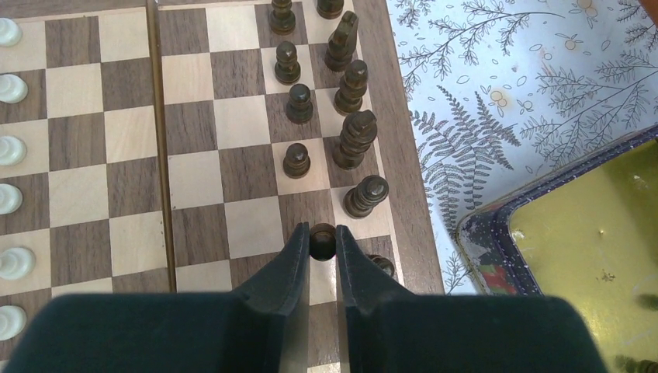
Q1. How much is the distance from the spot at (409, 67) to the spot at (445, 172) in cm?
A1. 8.0 centimeters

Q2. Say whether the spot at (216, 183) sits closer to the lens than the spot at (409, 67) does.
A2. Yes

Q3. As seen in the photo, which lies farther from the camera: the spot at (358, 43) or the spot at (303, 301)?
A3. The spot at (358, 43)

